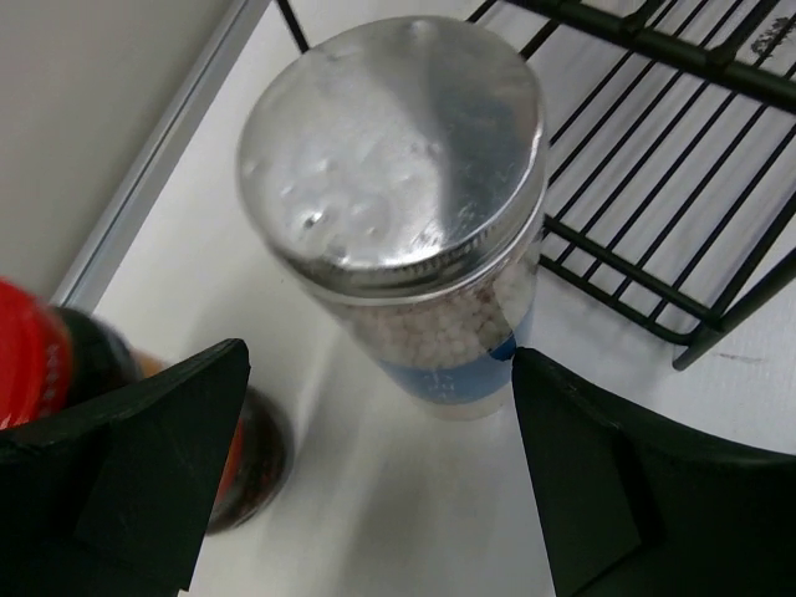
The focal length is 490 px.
> Tell me the sideways distance I'd have to cover to line up with the rack @ (673, 192).
A) left: 13.3 centimetres B) right: 13.3 centimetres
B) right: 13.3 centimetres
> Tell me the sideways distance I'd have to cover to line up with the whitish jar @ (393, 149). Use centimetres.
Right: 0.5 centimetres.
> How much reach is still needed along the approach axis to get level with the rack @ (673, 192)?
A) 1.4 centimetres B) 2.7 centimetres C) 5.2 centimetres D) 10.2 centimetres
D) 10.2 centimetres
